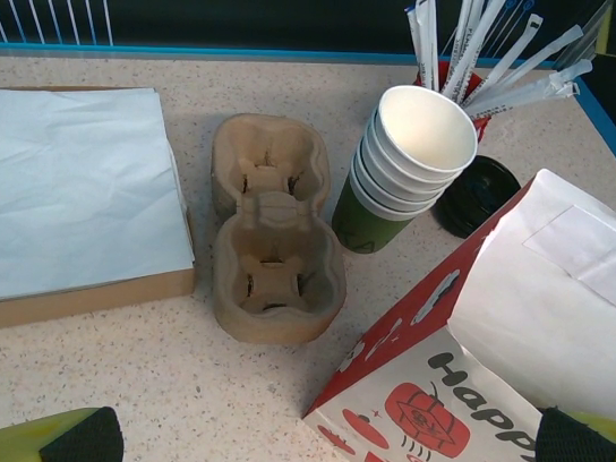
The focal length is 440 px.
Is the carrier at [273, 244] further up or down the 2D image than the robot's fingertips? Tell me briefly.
In the 2D image, the carrier at [273, 244] appears further up.
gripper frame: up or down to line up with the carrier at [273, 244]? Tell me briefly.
Move the gripper down.
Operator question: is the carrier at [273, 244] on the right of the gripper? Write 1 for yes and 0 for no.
0
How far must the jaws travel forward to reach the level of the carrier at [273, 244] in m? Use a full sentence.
The gripper's remaining advance to be level with the carrier at [273, 244] is 0.287 metres.
